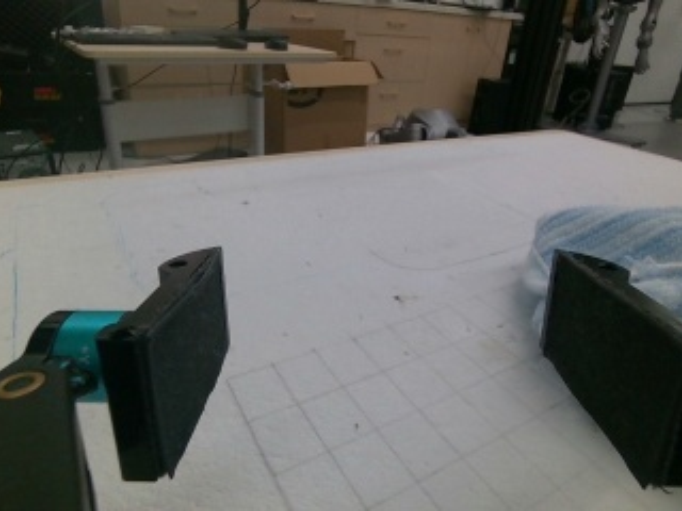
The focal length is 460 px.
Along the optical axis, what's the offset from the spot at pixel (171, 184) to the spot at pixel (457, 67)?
233.1 cm.
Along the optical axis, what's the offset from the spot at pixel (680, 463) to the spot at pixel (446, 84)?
265.8 cm.
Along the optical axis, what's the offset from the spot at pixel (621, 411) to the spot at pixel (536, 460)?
8.5 cm.
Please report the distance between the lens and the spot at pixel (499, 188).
41.3 cm.
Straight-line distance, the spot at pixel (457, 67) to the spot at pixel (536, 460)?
286.6 cm.
